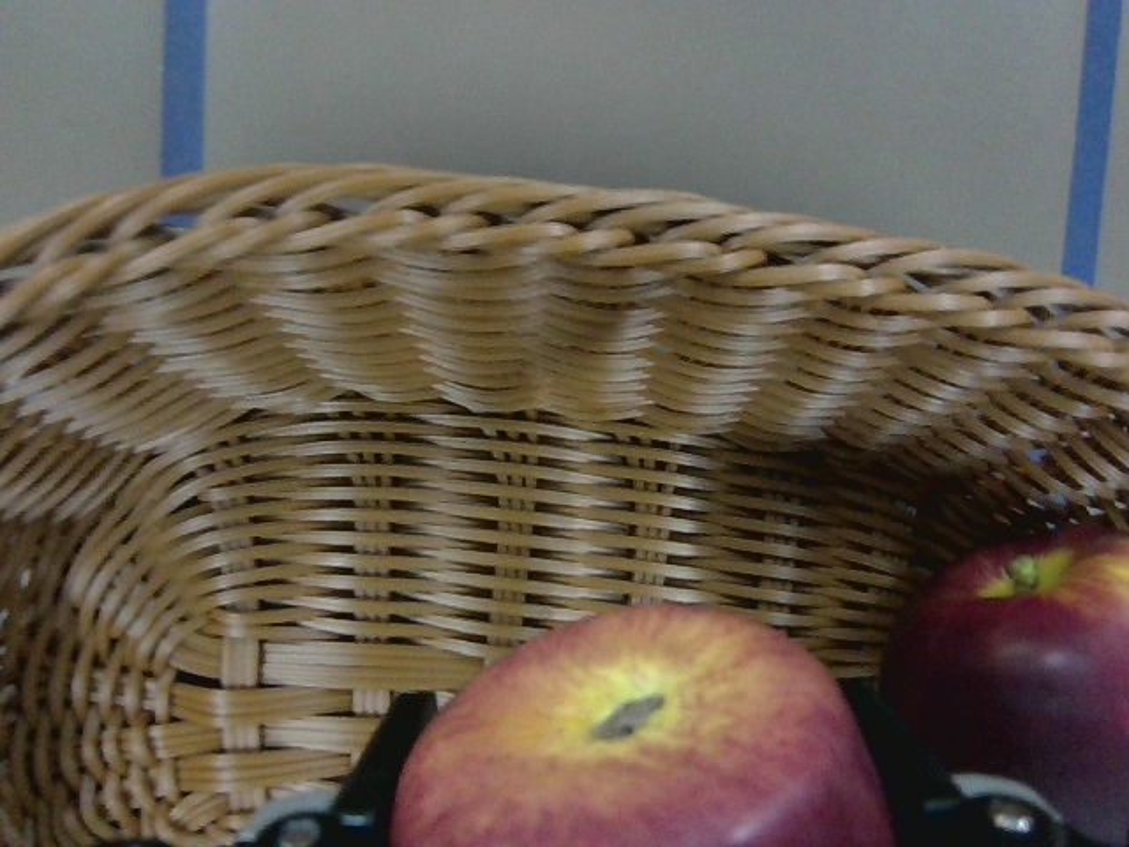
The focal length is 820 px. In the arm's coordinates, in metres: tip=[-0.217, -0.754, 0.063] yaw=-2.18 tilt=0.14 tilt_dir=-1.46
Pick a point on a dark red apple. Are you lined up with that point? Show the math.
Dark red apple: pixel (672, 724)
Going straight down, the gripper lands at: (628, 721)
Offset right in the picture ≈ 0.002 m
Offset up in the picture ≈ 0.009 m
Picture right, in the arm's axes = (cos(yaw), sin(yaw)) = (cos(-2.18), sin(-2.18)) = (-0.572, -0.820)
Picture up, in the arm's axes = (-sin(yaw), cos(yaw)) = (0.820, -0.572)
Move = offset right × picture right + offset up × picture up = 0.002 × (-0.572, -0.820) + 0.009 × (0.820, -0.572) = (0.006, -0.007) m
Goal = tip + move = (-0.217, -0.754) + (0.006, -0.007) = (-0.211, -0.761) m
Distance to move = √(0.006² + (-0.007)²) = 0.009 m
Lined up (within 0.02 m)? 0.009 < 0.02, so yes
